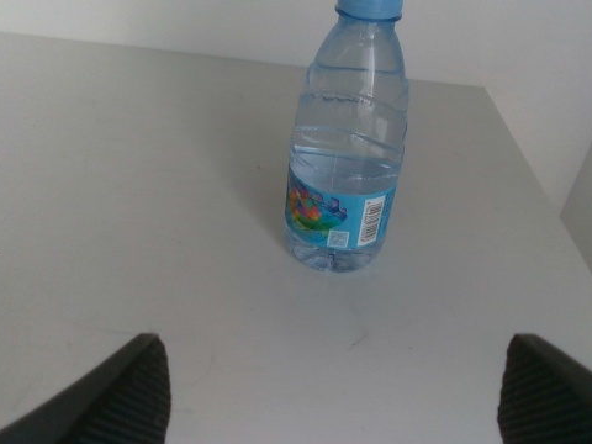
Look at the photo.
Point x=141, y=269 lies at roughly 33.2 cm from the camera.
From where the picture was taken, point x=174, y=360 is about 28.1 cm away.
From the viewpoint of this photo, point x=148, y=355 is 10.5 cm away.
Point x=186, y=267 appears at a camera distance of 33.8 cm.
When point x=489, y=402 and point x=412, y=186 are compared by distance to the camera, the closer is point x=489, y=402.
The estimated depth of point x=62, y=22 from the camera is 60.0 cm.
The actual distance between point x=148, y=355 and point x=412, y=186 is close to 35.4 cm.
